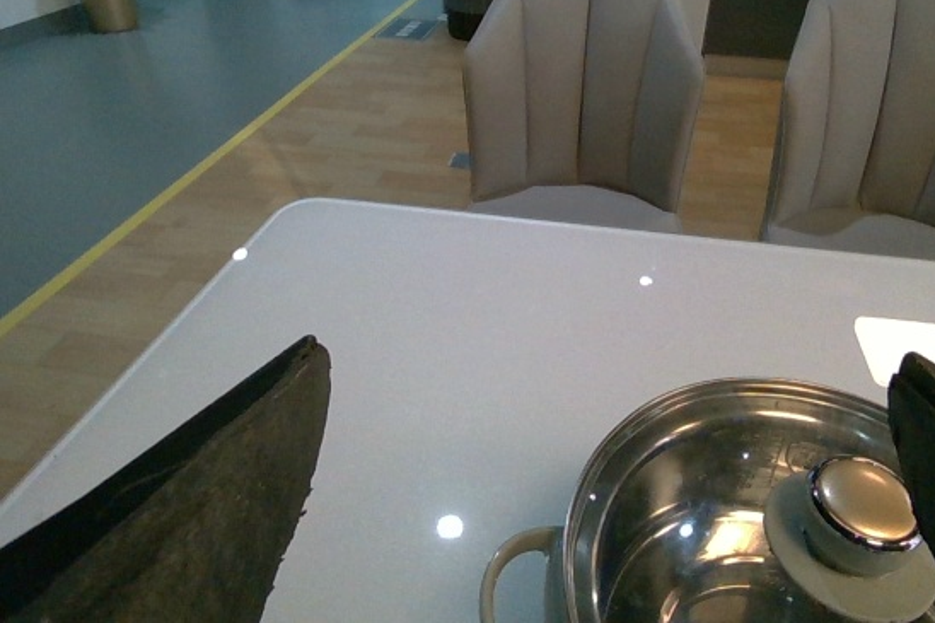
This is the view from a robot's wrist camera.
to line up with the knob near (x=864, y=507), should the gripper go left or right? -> right
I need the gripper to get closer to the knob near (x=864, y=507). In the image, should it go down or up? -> down
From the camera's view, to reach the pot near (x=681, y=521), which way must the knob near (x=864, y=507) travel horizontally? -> left
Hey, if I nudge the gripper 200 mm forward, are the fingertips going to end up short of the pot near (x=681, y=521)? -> no
